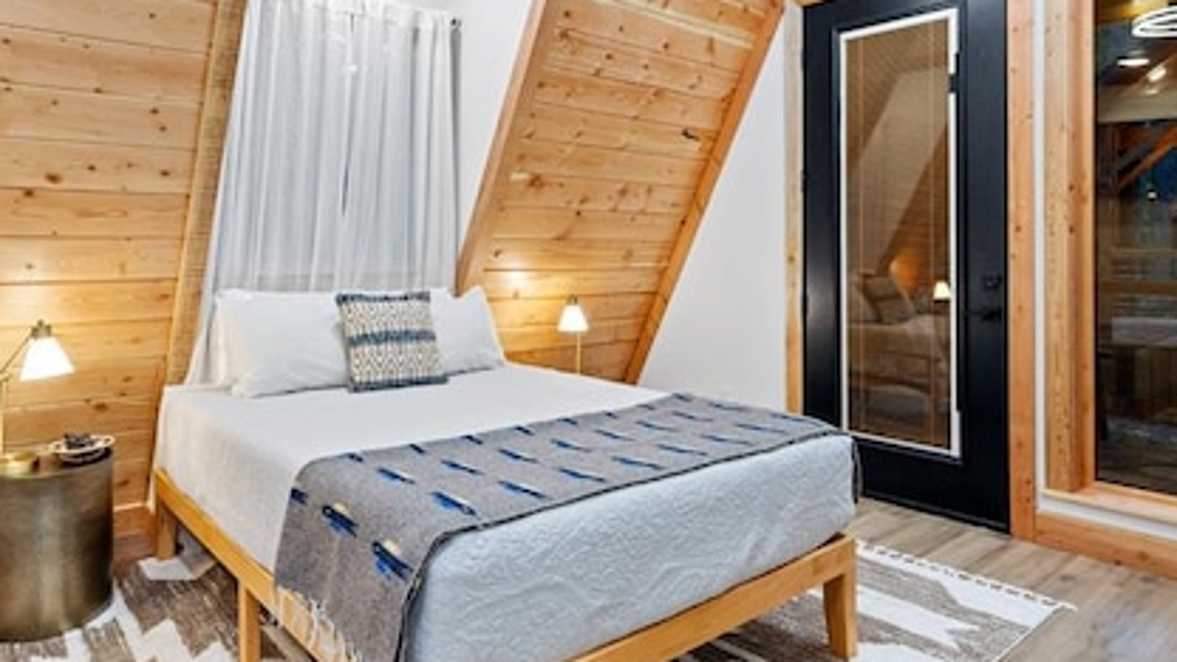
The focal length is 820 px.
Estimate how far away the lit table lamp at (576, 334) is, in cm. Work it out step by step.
Edges: (582, 305), (572, 368)
Physical size ≈ 32.3 cm
Size in the image = √((582 - 572)² + (368 - 305)²) = 64 px
Distance from the camera = focal length × physical size / size in the image = 820 × 32.3 / 64 = 413.8 cm
